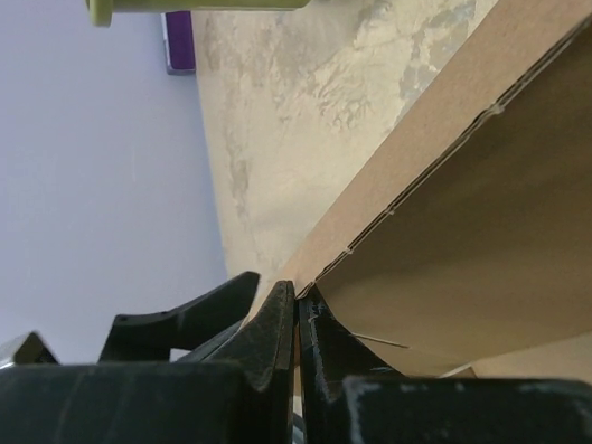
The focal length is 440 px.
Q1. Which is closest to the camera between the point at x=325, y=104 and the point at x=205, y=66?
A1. The point at x=325, y=104.

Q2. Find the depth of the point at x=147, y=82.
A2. Roughly 0.737 m.

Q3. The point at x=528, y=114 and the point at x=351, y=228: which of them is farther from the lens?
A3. The point at x=351, y=228.

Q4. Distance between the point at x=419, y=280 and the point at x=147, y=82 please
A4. Roughly 0.709 m.

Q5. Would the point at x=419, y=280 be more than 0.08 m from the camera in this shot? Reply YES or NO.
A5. YES.

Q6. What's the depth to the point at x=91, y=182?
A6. Roughly 0.691 m.

